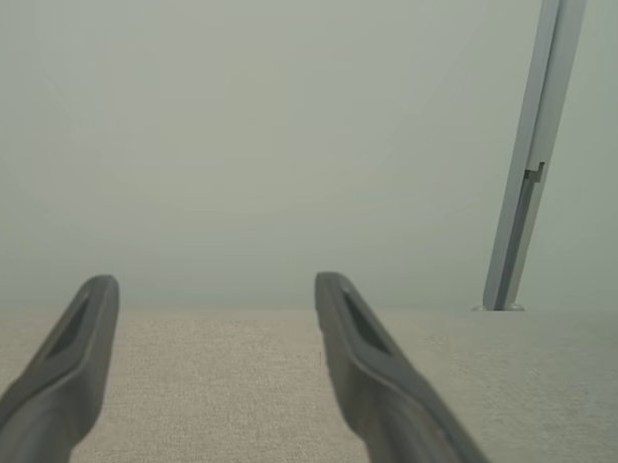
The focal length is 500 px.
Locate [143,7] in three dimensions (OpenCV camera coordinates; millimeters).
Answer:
(-241, -330, 706)

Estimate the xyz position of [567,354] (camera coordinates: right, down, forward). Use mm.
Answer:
(247, 120, 516)

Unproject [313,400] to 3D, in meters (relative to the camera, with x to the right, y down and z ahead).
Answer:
(0.003, 0.134, 0.391)

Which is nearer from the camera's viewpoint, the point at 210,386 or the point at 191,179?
the point at 210,386

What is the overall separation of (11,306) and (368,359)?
0.870 meters

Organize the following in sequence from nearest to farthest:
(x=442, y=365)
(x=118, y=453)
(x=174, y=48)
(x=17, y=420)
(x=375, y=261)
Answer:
(x=17, y=420), (x=118, y=453), (x=442, y=365), (x=174, y=48), (x=375, y=261)

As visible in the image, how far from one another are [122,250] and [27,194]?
6.96 inches

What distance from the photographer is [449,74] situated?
84.7 cm

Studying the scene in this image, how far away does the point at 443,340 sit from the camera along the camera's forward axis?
1.703 ft

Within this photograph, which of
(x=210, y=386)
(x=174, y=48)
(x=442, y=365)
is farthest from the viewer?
(x=174, y=48)

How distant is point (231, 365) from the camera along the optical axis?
43.0 centimetres

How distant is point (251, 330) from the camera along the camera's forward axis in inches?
19.92

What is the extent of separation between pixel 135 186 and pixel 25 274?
0.245m

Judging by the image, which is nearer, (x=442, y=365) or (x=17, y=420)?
(x=17, y=420)

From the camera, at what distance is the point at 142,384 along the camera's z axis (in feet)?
1.272

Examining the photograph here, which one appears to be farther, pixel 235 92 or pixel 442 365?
pixel 235 92

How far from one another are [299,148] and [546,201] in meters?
0.456

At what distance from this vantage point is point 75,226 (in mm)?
764

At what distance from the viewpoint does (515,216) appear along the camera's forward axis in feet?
3.084

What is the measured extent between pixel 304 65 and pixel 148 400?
23.02 inches

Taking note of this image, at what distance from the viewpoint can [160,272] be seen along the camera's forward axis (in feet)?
2.673

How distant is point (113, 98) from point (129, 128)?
0.167 ft

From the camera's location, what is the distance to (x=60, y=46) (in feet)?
2.274
